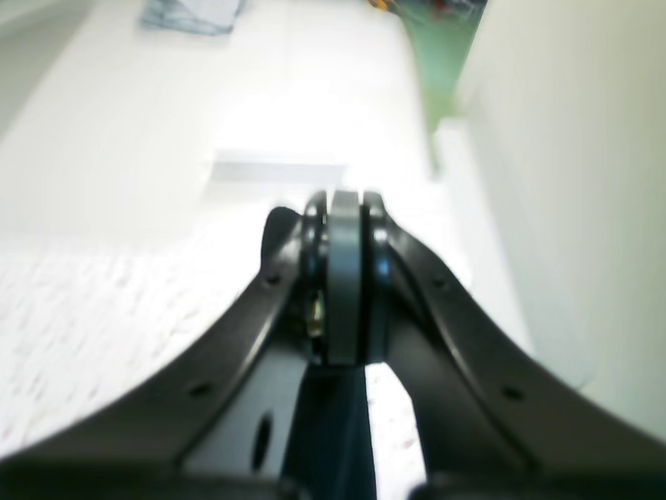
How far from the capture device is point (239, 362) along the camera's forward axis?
2.52 inches

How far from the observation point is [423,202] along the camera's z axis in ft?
2.146

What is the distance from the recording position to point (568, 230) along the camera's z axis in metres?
0.467

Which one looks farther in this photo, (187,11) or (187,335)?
(187,11)

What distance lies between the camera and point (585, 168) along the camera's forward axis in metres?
0.434

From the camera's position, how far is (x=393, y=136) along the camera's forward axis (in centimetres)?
75.9

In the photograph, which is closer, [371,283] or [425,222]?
[371,283]

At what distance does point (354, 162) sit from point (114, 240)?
39.1 centimetres

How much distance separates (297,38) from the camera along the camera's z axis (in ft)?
3.157

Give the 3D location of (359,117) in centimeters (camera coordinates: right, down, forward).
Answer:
(5.3, -26.3, 78.8)

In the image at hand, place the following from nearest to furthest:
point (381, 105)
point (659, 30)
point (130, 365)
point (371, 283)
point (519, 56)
point (371, 283), point (659, 30), point (130, 365), point (519, 56), point (381, 105)

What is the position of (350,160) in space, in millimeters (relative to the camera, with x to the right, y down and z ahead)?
(32, -157, 702)

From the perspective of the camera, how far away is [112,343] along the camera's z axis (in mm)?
461

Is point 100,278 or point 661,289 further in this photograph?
point 100,278

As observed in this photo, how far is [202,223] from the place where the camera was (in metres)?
0.582

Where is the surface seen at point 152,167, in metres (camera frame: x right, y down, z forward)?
(-0.282, -0.130, 0.641)

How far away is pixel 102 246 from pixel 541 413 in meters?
0.593

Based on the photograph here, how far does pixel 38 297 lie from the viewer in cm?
48.8

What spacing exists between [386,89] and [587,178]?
53.5 centimetres

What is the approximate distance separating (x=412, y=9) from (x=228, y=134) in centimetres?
76.7

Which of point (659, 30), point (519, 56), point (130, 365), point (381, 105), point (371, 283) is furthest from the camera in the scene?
point (381, 105)

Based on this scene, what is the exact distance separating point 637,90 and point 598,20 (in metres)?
0.106

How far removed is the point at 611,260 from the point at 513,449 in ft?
1.455
